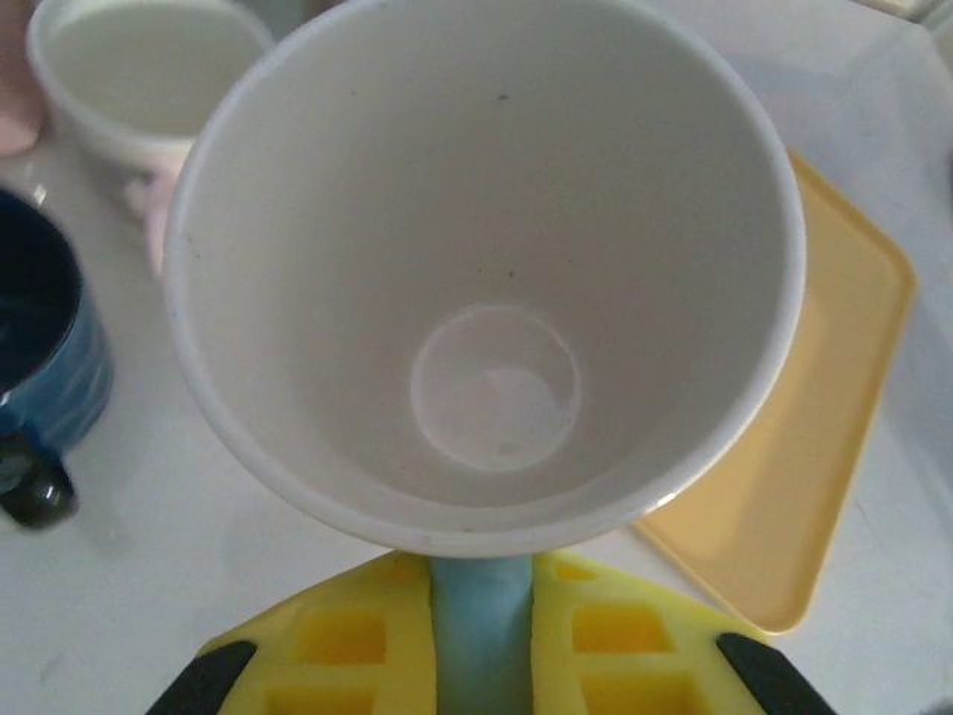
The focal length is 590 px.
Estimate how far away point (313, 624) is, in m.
0.067
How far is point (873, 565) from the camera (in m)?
0.375
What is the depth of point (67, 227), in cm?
27.4
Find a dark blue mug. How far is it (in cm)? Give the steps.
Position in the image: (54, 350)
Opposite edges: (56, 228), (56, 520)
Size in pixels = 520 − 228 = 292 px
Real size ≈ 9.3 cm
Distance = focal length × real size / size in pixels = 590 × 9.3 / 292 = 18.8 cm
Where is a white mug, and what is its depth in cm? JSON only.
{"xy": [484, 279], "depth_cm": 14.0}
